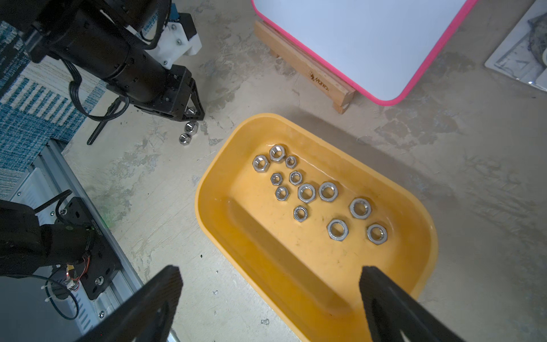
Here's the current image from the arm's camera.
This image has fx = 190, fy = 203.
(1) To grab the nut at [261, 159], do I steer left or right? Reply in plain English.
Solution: Relative to the gripper, the nut at [261, 159] is on the left.
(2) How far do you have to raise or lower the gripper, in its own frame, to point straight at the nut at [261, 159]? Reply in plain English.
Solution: For the arm to point straight at the nut at [261, 159], its up/down shift in gripper coordinates is 3.5 cm down.
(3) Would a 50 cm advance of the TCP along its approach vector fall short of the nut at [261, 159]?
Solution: No
